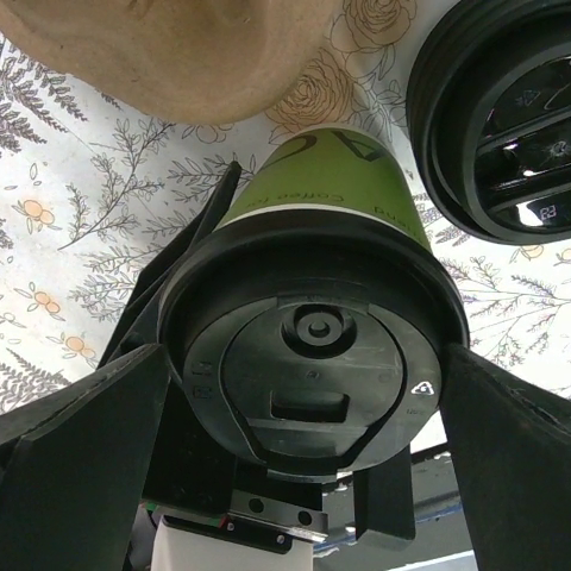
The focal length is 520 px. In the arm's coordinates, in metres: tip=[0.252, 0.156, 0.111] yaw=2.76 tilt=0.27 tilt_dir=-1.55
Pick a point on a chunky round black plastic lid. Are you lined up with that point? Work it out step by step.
Chunky round black plastic lid: pixel (551, 104)
Where the gripper would land: (299, 354)
Error right in the picture ≈ 0.071 m
Error up in the picture ≈ 0.057 m
Picture right, in the arm's axes = (cos(yaw), sin(yaw)) = (cos(2.76), sin(2.76)) = (-0.928, 0.372)
Picture up, in the arm's axes = (-sin(yaw), cos(yaw)) = (-0.372, -0.928)
Move = error right × picture right + error up × picture up = 0.071 × (-0.928, 0.372) + 0.057 × (-0.372, -0.928) = (-0.087, -0.026) m
New position = tip + move = (0.252, 0.156) + (-0.087, -0.026) = (0.165, 0.130) m
Length of the move = √((-0.087)² + (-0.026)²) = 0.091 m
Lined up (within 0.02 m)? 0.091 ≥ 0.02, so no
